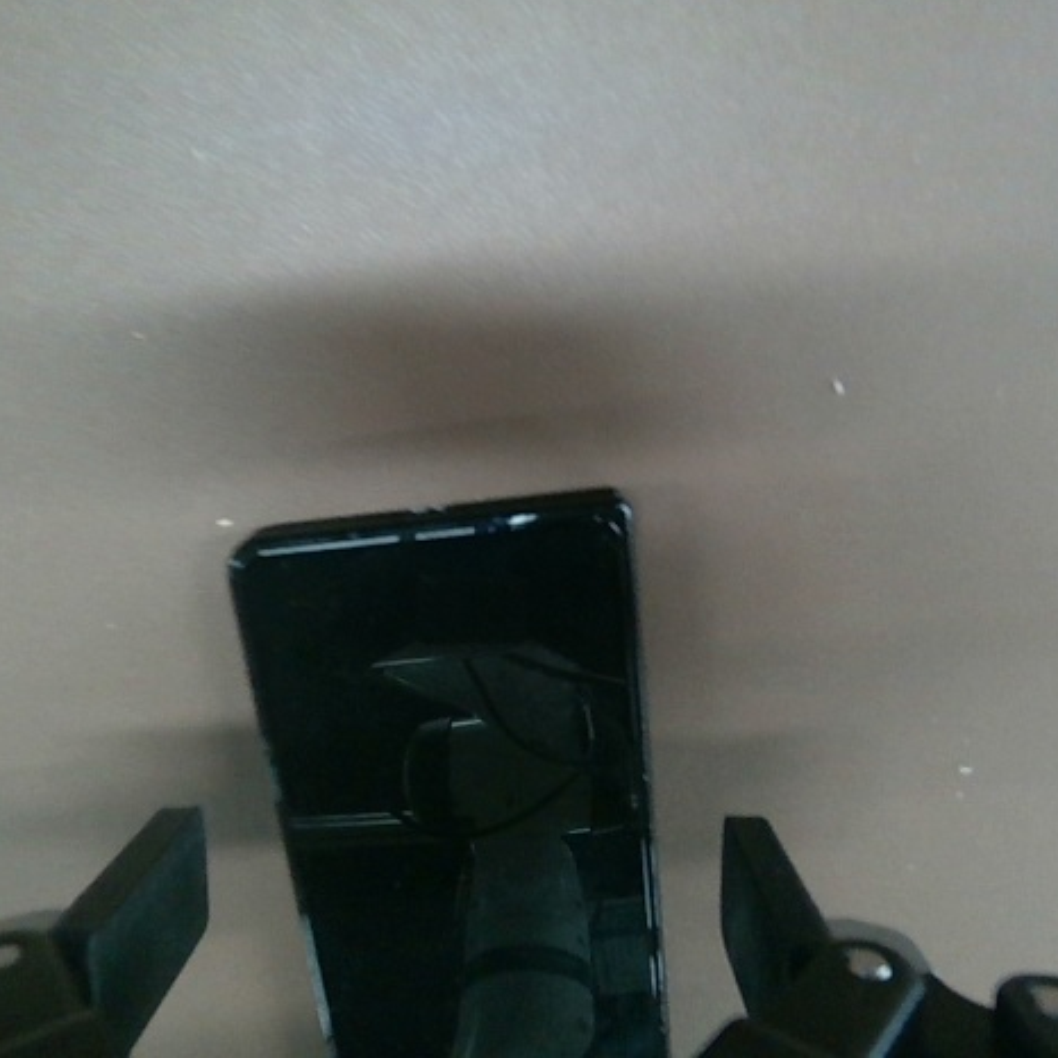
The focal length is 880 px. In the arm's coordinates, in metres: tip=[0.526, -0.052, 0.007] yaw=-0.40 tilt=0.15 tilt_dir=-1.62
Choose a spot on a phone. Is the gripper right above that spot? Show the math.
Phone: pixel (443, 698)
Going straight down, the gripper lands at: (472, 828)
Gap right in the image ≈ -0.004 m
Gap up in the image ≈ 0.027 m
Image right, in the arm's axes = (cos(yaw), sin(yaw)) = (cos(-0.40), sin(-0.40)) = (0.921, -0.389)
Image up, in the arm's axes = (-sin(yaw), cos(yaw)) = (0.389, 0.921)
Move = gap right × image right + gap up × image up = -0.004 × (0.921, -0.389) + 0.027 × (0.389, 0.921) = (0.007, 0.026) m
Goal = tip + move = (0.526, -0.052) + (0.007, 0.026) = (0.533, -0.026) m
Length of the move = √(0.007² + 0.026²) = 0.027 m
Lined up (within 0.02 m)? 0.027 ≥ 0.02, so no
